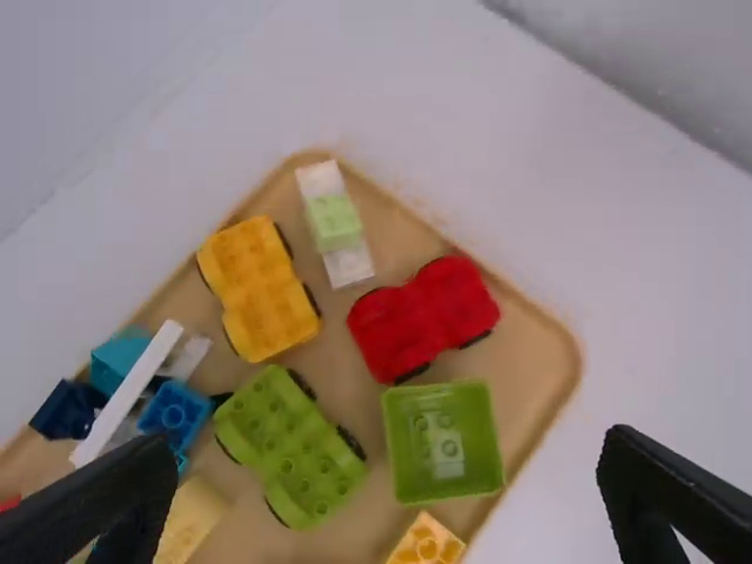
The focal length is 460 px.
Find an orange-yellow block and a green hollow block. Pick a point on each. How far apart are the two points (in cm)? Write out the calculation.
Orange-yellow block: at (425, 544), depth ≈ 27.2 cm
Green hollow block: at (443, 442), depth ≈ 27.9 cm
Gap in the image plane ≈ 6.0 cm
Depth gap = 27.9 - 27.2 = 0.7 cm
Straight-line distance = √(gap in the image plane² + depth gap²) = √(6.0² + 0.7²) = 6.0 cm
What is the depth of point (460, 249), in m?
0.351
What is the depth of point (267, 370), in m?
0.301
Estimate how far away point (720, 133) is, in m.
0.373
